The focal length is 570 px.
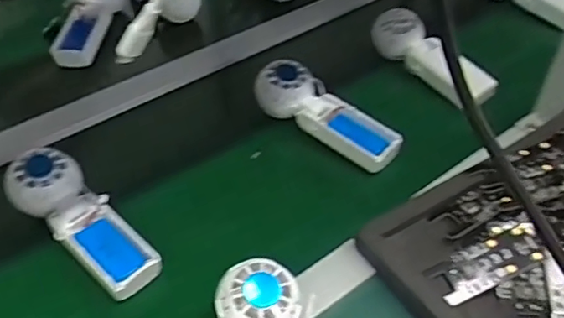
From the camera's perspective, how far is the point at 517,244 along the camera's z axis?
0.49 metres

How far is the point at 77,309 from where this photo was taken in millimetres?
479

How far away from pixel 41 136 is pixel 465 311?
1.644 ft

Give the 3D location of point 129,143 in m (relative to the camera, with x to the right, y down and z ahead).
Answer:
(-0.199, -0.020, 0.746)

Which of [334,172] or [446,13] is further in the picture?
[446,13]

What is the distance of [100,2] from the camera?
2.503ft

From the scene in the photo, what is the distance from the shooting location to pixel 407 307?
47.8 cm

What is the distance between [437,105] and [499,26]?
236 millimetres

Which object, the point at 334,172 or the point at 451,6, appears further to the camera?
the point at 451,6

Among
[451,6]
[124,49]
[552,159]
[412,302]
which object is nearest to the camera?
[124,49]

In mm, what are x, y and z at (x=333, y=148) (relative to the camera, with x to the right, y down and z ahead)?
(54, -11, 603)

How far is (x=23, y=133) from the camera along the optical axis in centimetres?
66.8

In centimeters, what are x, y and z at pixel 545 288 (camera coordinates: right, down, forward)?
(21.9, 10.7, 47.1)

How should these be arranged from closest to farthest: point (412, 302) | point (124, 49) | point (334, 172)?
point (124, 49)
point (412, 302)
point (334, 172)

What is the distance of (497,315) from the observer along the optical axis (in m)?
0.46

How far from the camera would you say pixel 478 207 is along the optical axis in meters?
0.53

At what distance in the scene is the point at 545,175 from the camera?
53.0cm

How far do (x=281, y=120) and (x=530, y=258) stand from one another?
301 millimetres

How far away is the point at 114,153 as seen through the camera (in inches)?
29.55

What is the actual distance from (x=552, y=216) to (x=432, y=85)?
245 mm

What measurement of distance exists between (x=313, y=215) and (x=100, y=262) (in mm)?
257
